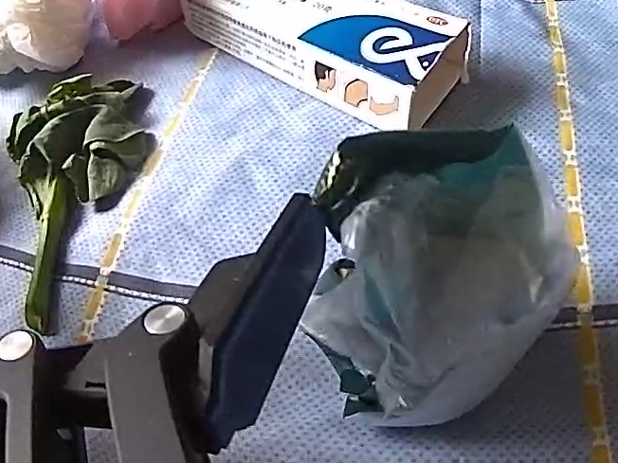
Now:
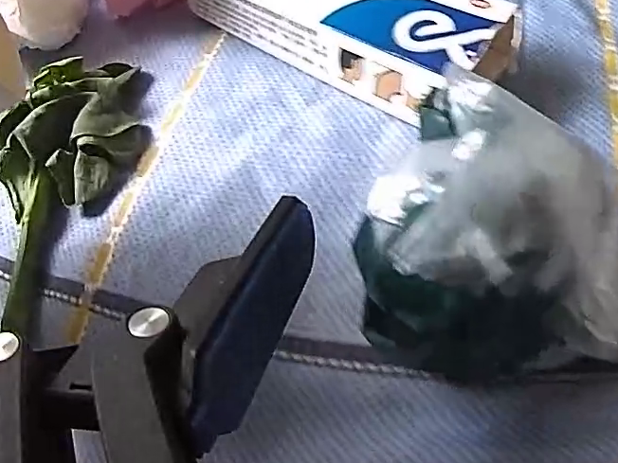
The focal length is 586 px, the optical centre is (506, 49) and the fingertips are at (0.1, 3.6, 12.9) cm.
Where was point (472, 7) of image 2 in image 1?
[429, 23]
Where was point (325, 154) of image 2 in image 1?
[307, 149]
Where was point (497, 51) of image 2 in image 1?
[449, 62]
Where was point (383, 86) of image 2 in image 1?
[351, 94]
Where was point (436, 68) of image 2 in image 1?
[396, 78]
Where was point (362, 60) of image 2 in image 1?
[334, 71]
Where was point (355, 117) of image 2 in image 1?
[330, 120]
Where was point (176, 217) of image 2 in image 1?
[180, 207]
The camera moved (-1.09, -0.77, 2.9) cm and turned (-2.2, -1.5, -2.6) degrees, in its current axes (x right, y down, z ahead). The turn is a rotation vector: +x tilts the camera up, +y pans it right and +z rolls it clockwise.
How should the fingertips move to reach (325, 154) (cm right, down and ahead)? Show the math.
Same point in image 1: (307, 149)
Lens distortion: small
With the camera's turn undone = (307, 149) rotated by (2.2, 1.5, 2.6) degrees = (321, 117)
Shift in y = 117 - 154 = -37 px
Pixels from centre = 117 - 49 = 68 px
Depth = (focal length * move down - pixels from centre * move ahead) / shift = (586 * (-0.77) - 68 * 2.9) / (-37) = (-451.22 - 197.2) / (-37) = -648.42 / (-37) = 17.5 cm
Right of the camera ~ -5.7 cm
Down from the camera ~ 3.3 cm
Offset = (right, down, depth) - fingertips = (-5.7, 3.3, 17.5) - (0.1, 3.6, 12.9) = (-5.8, -0.3, 4.6) cm
If I closed now, would that point be between the fingertips? no
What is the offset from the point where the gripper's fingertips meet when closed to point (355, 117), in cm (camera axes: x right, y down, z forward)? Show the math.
Same point in image 1: (330, 120)
Lens distortion: small
With the camera's turn undone = (330, 120) rotated by (2.2, 1.5, 2.6) degrees = (345, 89)
Shift in y = 89 - 117 = -28 px
Pixels from centre = 89 - 49 = 40 px
Depth = (focal length * move down - pixels from centre * move ahead) / shift = (586 * (-0.77) - 40 * 2.9) / (-28) = (-451.22 - 116) / (-28) = -567.22 / (-28) = 20.3 cm
Right of the camera ~ -5.4 cm
Down from the camera ~ 2.4 cm
Offset = (right, down, depth) - fingertips = (-5.4, 2.4, 20.3) - (0.1, 3.6, 12.9) = (-5.5, -1.2, 7.4) cm
If I closed now, would that point be between the fingertips? no
